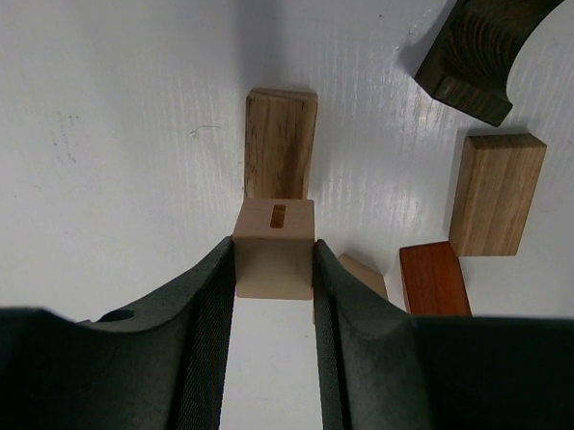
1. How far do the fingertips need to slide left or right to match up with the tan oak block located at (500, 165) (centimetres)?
9.6 right
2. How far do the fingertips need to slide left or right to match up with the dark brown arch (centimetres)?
8.0 right
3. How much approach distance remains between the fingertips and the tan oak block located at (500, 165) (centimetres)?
3.5
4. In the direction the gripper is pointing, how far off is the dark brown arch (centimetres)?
5.5
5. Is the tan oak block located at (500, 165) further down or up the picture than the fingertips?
up
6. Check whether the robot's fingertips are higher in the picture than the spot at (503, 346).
yes
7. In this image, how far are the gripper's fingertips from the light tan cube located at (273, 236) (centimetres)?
1.7
